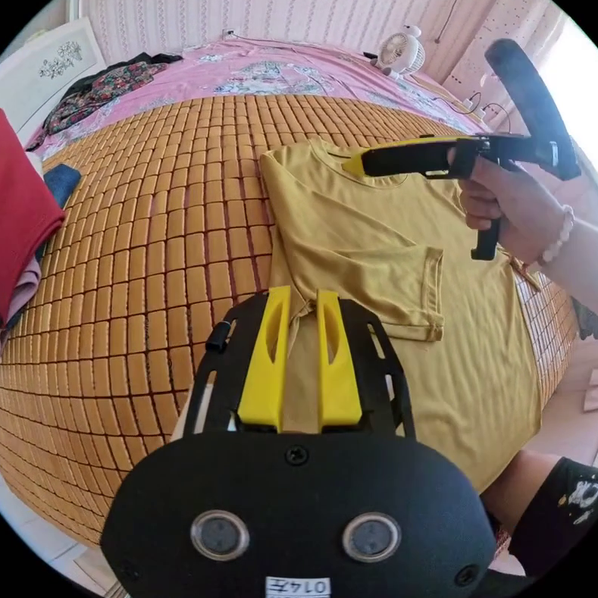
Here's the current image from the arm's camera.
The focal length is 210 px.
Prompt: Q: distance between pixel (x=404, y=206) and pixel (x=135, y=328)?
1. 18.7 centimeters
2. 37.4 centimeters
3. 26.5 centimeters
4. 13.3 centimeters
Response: 2

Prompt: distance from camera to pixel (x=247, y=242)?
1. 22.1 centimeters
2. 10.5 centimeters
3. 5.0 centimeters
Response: 1

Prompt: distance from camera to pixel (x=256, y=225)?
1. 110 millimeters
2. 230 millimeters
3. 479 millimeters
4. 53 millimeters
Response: 2

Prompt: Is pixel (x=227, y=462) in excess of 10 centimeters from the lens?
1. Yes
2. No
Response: 2

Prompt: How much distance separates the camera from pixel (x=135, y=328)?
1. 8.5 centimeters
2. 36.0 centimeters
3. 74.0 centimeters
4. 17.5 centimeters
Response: 4

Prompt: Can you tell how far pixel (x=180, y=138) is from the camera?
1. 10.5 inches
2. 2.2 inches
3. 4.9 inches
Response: 1

